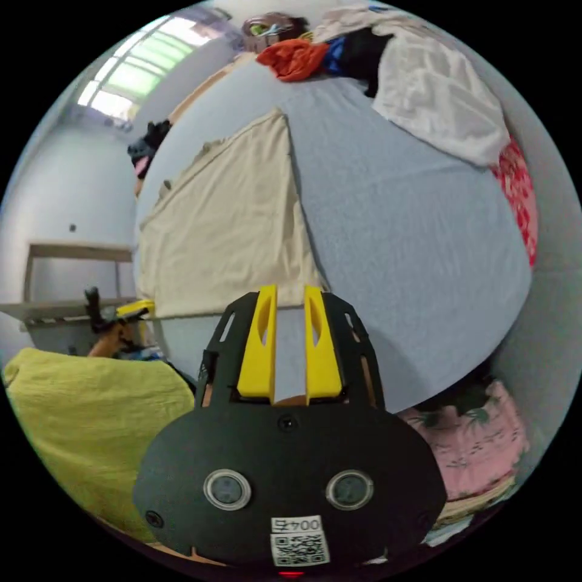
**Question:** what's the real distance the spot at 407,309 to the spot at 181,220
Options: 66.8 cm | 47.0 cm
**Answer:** 66.8 cm

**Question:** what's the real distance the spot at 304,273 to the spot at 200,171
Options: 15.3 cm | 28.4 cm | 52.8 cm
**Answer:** 52.8 cm

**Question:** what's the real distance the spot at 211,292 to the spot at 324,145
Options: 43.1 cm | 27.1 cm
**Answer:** 43.1 cm

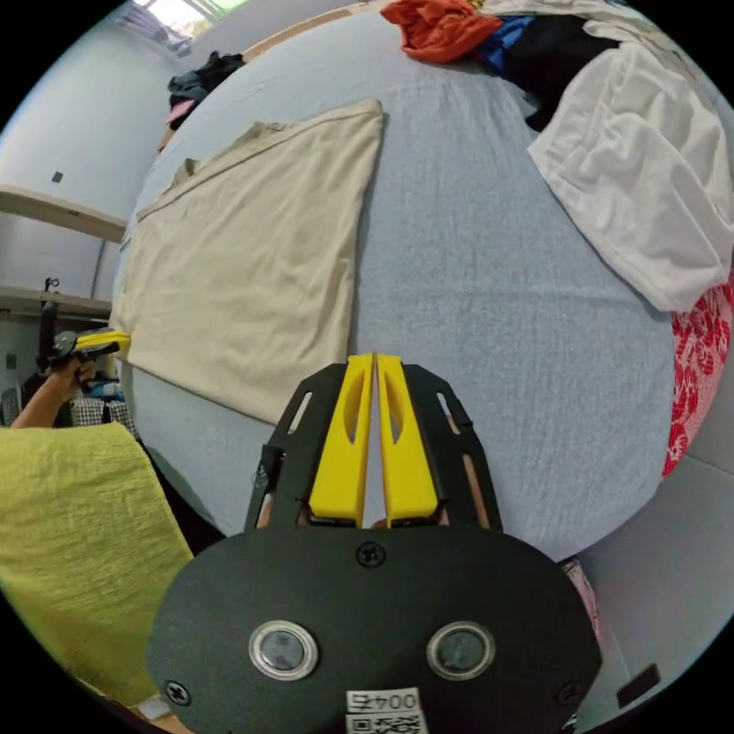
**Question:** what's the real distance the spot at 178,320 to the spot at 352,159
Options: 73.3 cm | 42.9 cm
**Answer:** 42.9 cm

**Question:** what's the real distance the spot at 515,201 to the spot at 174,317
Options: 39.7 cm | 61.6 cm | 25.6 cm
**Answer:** 61.6 cm

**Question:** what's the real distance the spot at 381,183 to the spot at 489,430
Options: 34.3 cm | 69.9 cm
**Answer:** 34.3 cm

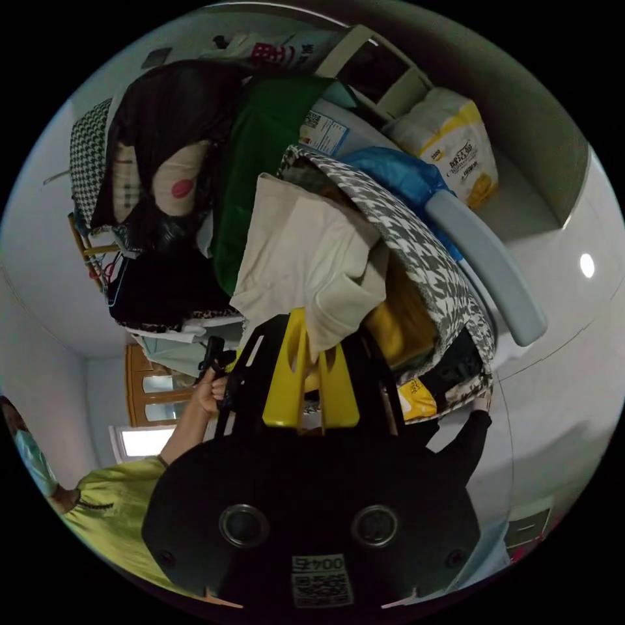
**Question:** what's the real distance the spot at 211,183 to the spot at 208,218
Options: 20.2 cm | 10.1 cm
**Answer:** 10.1 cm

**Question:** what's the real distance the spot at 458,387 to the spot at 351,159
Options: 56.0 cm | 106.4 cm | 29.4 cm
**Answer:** 56.0 cm

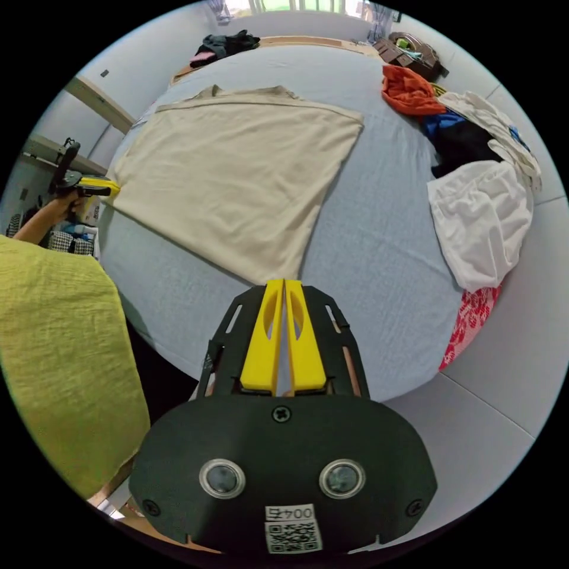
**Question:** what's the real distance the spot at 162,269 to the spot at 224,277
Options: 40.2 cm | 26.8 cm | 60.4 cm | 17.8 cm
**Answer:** 17.8 cm

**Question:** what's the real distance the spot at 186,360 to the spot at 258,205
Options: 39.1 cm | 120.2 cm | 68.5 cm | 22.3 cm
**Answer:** 39.1 cm

